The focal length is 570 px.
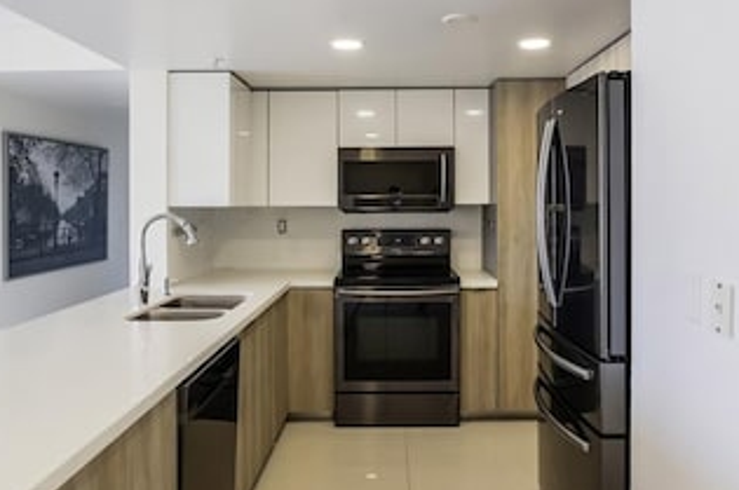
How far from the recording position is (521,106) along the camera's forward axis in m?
3.58

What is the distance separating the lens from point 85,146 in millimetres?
5575

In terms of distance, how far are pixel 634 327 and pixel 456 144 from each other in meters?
2.21

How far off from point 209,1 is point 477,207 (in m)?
2.58

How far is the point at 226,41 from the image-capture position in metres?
2.75

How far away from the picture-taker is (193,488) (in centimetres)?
195

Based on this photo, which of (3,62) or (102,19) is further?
(3,62)

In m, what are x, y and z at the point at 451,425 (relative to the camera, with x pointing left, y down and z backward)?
(-0.53, 1.11, -3.69)

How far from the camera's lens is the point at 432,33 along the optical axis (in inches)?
102

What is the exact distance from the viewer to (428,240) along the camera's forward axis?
4049 millimetres

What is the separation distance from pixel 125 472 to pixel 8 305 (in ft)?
12.1

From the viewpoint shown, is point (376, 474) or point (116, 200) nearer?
point (376, 474)

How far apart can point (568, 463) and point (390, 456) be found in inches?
51.4

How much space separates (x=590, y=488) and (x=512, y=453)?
1338 mm

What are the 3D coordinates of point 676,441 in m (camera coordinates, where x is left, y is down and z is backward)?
(-0.83, 0.52, -1.56)

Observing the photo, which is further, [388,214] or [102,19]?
[388,214]

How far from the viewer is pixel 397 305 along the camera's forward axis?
3.60 meters

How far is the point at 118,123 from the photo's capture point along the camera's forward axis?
612 centimetres

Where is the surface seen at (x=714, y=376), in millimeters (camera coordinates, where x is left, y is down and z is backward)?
(-827, 307, -1369)

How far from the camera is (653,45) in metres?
1.61

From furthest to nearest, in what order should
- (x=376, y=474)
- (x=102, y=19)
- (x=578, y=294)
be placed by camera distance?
(x=376, y=474) → (x=102, y=19) → (x=578, y=294)

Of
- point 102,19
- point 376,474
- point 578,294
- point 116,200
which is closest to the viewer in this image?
point 578,294

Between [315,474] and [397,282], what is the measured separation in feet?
3.99
